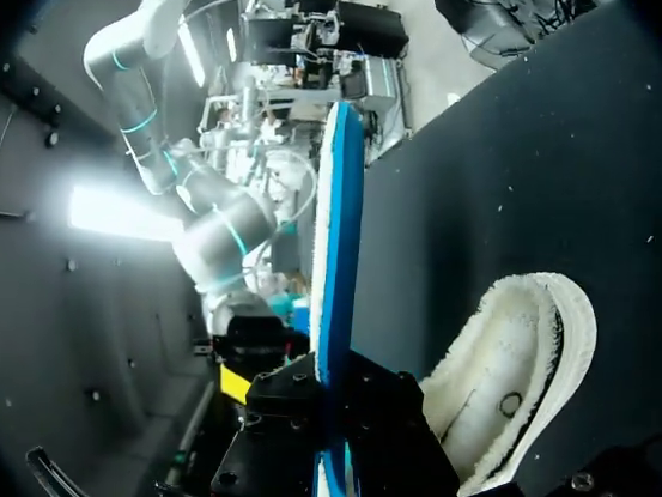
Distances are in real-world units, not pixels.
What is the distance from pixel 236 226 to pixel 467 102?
34.2 centimetres

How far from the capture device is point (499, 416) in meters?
0.126

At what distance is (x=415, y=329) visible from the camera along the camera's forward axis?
0.943 ft

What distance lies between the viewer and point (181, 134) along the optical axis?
3.716 m

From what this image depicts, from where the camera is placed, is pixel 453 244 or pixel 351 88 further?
pixel 351 88

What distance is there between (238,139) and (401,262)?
1.630m

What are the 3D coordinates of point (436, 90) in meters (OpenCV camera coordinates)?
(0.634, -0.972, 1.228)

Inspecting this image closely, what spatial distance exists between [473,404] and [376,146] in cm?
217.3

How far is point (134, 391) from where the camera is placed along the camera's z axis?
2250 millimetres

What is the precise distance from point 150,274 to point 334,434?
4.149 m

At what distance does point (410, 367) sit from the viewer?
0.294m

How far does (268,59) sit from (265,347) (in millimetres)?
2346

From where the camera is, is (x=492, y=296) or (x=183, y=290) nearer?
(x=492, y=296)

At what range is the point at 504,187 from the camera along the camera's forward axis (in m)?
0.152

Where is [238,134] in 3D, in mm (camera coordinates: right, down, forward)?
(-634, -793, 1547)

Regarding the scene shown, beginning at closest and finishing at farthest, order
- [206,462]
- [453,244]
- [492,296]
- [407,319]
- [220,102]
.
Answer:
[492,296], [453,244], [407,319], [220,102], [206,462]

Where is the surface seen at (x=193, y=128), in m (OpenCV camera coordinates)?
(-2.710, -2.405, 4.076)

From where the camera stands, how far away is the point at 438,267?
0.245 metres

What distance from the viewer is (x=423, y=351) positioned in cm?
26.6

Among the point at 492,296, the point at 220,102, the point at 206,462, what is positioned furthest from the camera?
the point at 206,462

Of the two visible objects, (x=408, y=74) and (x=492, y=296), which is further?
(x=408, y=74)

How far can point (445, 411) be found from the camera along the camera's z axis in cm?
15.4

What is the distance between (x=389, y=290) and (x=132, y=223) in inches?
107.53
